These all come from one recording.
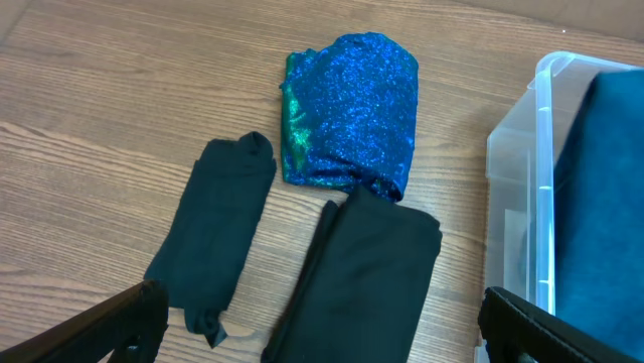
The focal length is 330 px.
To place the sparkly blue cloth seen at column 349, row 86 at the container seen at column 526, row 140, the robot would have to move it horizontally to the right in the image.
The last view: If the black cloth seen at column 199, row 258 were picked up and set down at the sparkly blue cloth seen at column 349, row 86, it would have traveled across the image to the right.
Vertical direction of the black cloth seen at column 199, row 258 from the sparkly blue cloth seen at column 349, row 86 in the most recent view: down
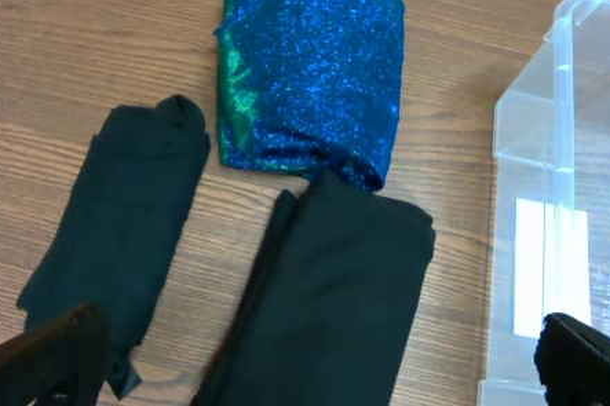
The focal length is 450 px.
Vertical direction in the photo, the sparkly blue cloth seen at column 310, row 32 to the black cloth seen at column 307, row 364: down.
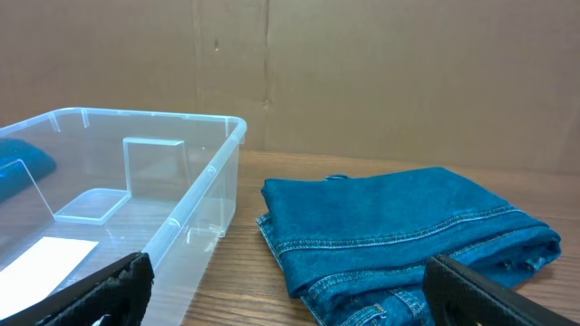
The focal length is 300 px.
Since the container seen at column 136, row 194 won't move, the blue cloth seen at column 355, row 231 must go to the left in the image to meet it.
